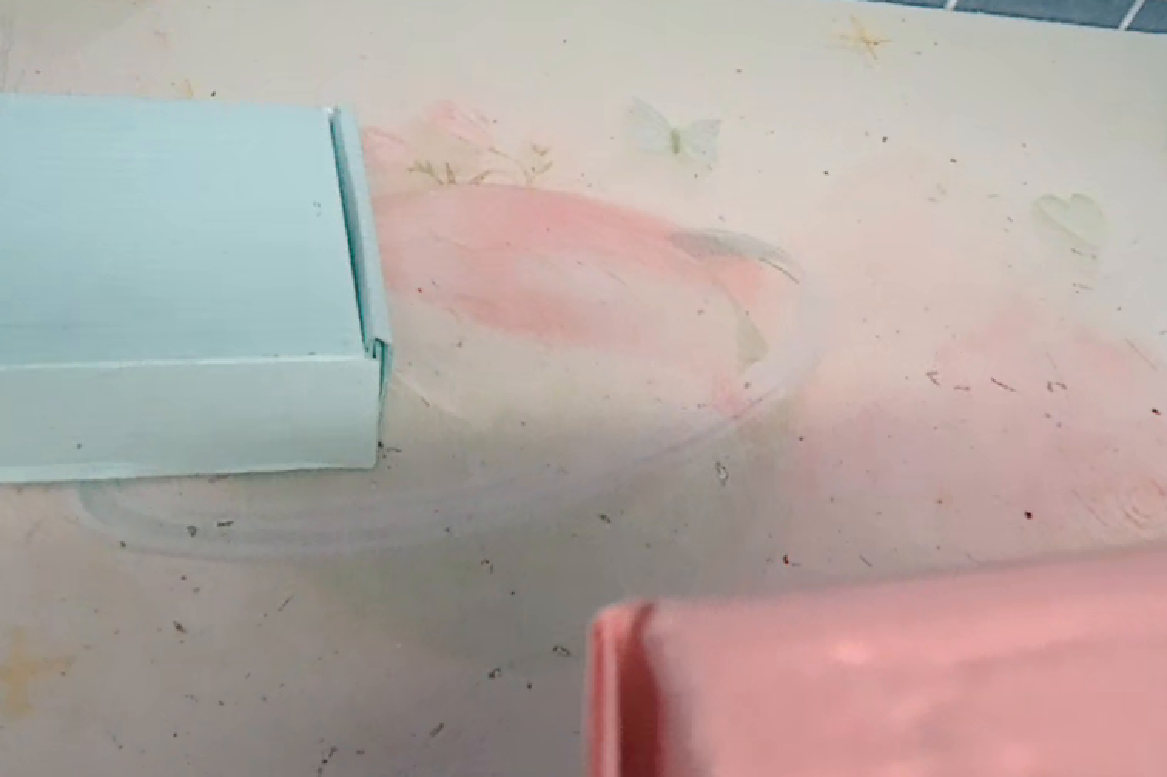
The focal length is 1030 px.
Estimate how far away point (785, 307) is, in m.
0.410
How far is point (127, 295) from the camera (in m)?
0.287
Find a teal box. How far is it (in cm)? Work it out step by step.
Pixel: (53, 289)
Edges: (61, 97), (61, 480)
Size in pixels = 480 - 97 = 383 px
Actual size ≈ 11.2 cm
Depth = focal length * actual size / size in pixels = 1030 * 11.2 / 383 = 30.1 cm
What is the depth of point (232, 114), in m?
0.334
